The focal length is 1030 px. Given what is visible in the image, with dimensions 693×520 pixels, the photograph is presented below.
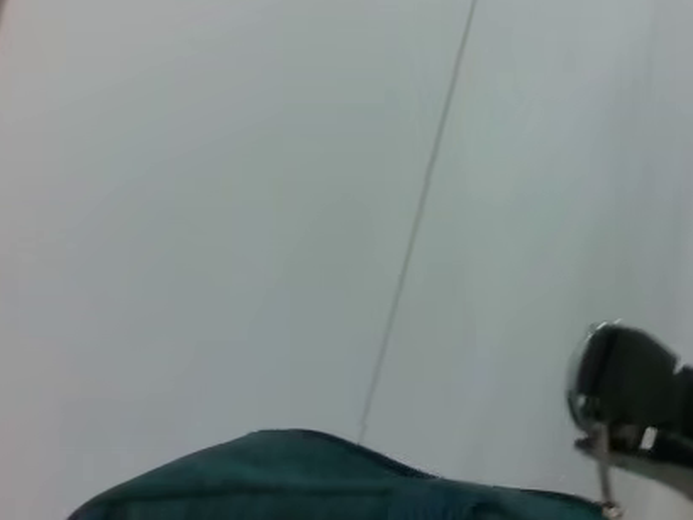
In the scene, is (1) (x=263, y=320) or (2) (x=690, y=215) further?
(2) (x=690, y=215)

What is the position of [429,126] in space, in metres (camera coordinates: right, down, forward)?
(0.056, -0.091, 0.698)

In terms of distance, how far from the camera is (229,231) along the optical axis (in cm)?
56.6

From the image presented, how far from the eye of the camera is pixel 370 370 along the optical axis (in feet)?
2.279

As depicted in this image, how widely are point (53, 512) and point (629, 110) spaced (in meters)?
0.649

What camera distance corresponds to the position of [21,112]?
1.489 ft

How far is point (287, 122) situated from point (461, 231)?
21.3 cm

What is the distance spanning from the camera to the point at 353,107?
629 mm

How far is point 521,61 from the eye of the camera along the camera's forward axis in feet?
2.555

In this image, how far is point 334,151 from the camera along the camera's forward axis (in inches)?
24.54

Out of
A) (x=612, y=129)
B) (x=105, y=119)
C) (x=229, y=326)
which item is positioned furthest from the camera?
(x=612, y=129)

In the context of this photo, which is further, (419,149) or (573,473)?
(573,473)

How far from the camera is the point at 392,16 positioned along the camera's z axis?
644 millimetres

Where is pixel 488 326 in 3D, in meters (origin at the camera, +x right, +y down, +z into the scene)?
(0.112, 0.052, 0.811)

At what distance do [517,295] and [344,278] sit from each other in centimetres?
23.4

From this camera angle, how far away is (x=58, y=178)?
0.474 m

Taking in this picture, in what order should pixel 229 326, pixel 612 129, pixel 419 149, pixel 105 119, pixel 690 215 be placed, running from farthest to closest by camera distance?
pixel 690 215
pixel 612 129
pixel 419 149
pixel 229 326
pixel 105 119

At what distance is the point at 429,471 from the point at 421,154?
24.6 cm

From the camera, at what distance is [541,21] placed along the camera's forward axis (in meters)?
0.792

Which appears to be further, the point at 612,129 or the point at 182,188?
the point at 612,129

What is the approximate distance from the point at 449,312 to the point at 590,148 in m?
0.235

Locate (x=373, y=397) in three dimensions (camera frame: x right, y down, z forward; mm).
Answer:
(19, 94, 704)

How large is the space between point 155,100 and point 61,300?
0.107 m
